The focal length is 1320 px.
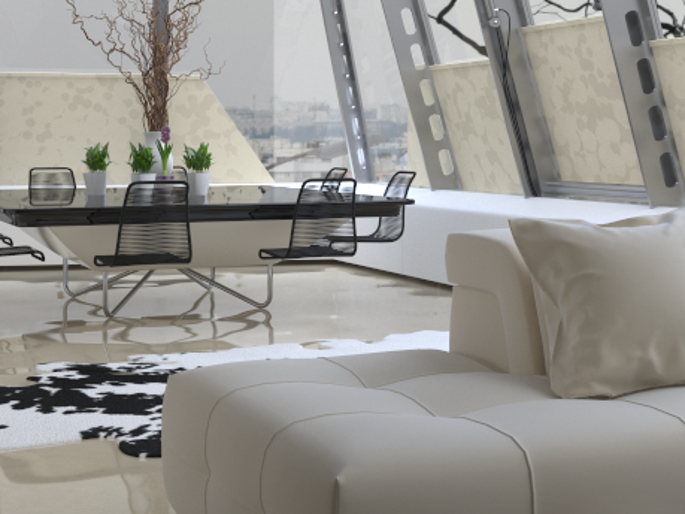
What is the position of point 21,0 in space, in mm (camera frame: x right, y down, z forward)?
(-2777, -2231, 11680)

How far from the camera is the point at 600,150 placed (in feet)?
28.4

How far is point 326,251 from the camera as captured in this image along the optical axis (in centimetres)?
817

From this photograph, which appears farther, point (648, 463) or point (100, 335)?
point (100, 335)

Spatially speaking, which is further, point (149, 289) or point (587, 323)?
point (149, 289)

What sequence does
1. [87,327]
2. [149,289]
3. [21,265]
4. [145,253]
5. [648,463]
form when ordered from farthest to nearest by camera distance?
1. [21,265]
2. [149,289]
3. [87,327]
4. [145,253]
5. [648,463]

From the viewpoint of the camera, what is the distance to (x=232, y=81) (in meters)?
12.2

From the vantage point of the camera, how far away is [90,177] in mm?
9241

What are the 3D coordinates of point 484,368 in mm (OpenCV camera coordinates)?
(423, 329, 3954)

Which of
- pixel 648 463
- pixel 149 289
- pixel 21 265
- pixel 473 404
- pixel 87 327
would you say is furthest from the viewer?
pixel 21 265

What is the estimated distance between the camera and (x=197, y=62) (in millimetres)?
12068

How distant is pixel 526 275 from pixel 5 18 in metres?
8.86

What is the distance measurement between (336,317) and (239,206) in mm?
1097

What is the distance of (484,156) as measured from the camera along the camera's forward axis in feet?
33.6

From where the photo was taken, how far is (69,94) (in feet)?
39.2

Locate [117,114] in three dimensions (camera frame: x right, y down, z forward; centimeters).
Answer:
(-201, -129, 1208)

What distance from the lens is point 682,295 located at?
349 centimetres

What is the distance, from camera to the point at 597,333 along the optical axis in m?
3.46

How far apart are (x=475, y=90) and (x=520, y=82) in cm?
91

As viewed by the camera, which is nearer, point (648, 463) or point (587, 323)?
point (648, 463)

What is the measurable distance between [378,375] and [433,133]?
7.27 m

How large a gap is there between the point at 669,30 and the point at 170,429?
4.82 meters

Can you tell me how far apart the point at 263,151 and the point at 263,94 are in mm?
547
